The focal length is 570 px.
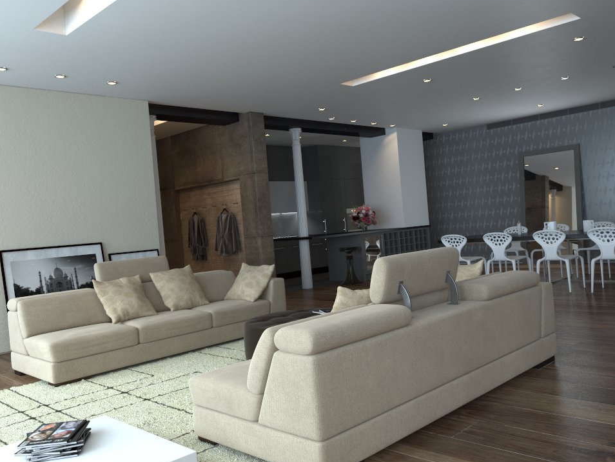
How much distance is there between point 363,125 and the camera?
11157mm

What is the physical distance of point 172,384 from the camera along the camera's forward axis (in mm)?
4393

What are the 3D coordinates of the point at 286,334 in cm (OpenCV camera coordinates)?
(-9, 47, 258)

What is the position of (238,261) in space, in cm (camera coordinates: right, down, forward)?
(-115, 51, 961)

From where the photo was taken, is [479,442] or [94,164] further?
[94,164]

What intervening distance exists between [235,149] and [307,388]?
7198 millimetres

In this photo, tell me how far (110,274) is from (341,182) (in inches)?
346

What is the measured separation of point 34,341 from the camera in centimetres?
479

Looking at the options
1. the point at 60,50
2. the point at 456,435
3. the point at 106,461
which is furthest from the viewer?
the point at 60,50

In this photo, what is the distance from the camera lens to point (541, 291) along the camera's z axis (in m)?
4.14

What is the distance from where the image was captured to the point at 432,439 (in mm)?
2953

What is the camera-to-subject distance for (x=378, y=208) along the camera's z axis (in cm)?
1219

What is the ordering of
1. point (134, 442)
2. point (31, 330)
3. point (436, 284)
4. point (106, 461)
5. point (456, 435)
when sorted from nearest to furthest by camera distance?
point (106, 461) → point (134, 442) → point (456, 435) → point (436, 284) → point (31, 330)

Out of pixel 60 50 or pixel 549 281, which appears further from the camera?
pixel 549 281

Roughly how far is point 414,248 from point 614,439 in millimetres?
9347

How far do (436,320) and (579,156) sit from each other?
9180 mm

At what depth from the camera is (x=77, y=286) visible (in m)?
6.83

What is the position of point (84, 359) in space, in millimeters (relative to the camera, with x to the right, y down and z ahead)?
(-1846, 1062, 4734)

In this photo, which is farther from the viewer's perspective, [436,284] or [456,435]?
[436,284]

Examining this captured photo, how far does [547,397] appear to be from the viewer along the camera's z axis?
3.47 metres

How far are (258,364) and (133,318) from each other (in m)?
3.09

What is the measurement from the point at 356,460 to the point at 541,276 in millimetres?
7693

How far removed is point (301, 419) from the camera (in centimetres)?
253
